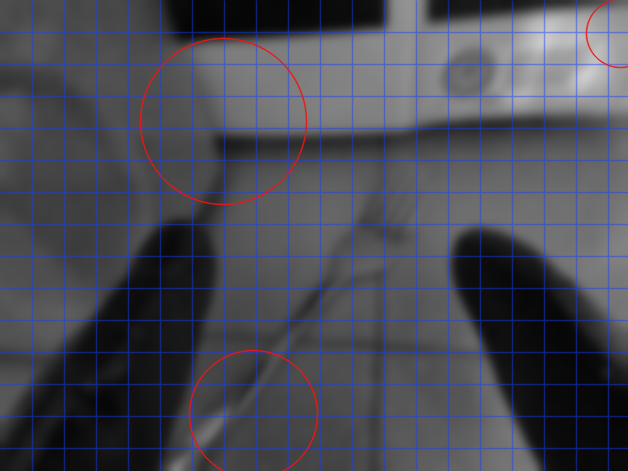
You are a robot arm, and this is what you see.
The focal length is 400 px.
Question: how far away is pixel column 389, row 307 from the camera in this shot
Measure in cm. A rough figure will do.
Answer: around 14 cm

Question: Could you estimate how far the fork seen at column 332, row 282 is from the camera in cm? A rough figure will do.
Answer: around 15 cm

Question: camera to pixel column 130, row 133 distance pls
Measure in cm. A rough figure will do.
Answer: around 11 cm

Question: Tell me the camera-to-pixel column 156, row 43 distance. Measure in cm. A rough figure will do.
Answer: around 13 cm

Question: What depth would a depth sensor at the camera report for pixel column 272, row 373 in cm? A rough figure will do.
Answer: around 13 cm

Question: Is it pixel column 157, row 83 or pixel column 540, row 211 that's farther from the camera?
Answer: pixel column 540, row 211

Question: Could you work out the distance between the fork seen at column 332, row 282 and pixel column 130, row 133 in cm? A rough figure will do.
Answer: around 8 cm

